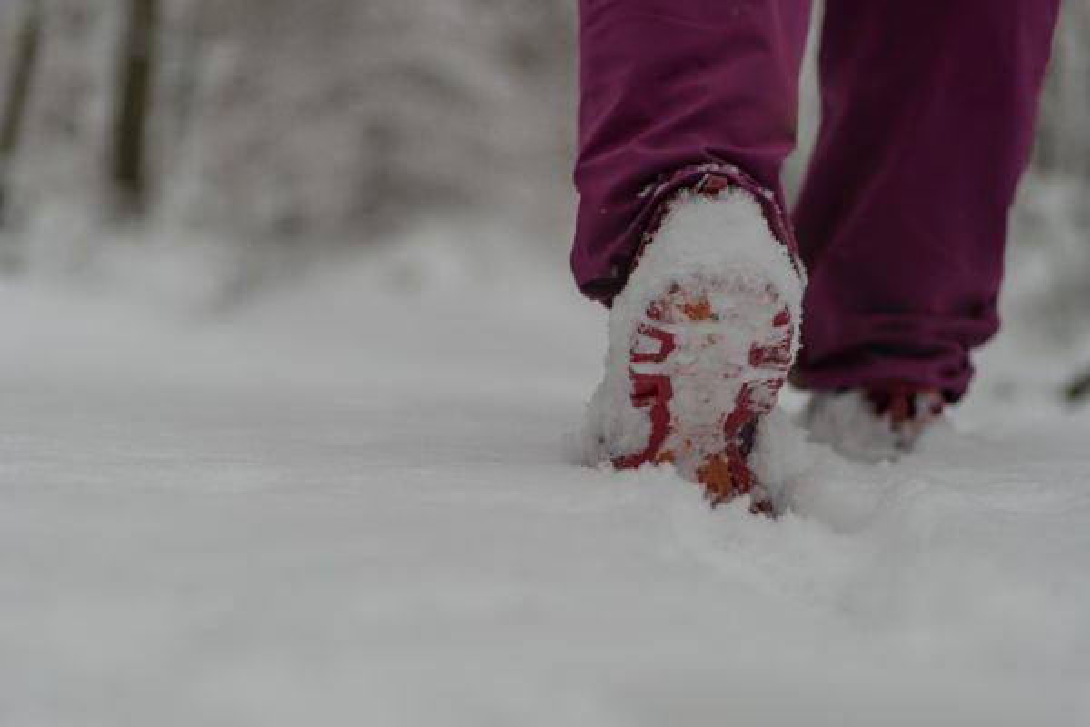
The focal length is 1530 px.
Q: How far is the shoe sole at (711, 380) from where the picture was taken? Reply in plain English.
A: That's 85.7 centimeters.
Q: When you look at this picture and think about how far things are from the camera, which would you say is nearer, pixel (284, 622) or pixel (709, 304)? Reply in plain English.
A: Pixel (284, 622) is nearer.
Q: Can you tell how far the snow-covered sneaker at (698, 344) is from the camera? Reply in plain English.
A: Maybe 85.0 centimeters.
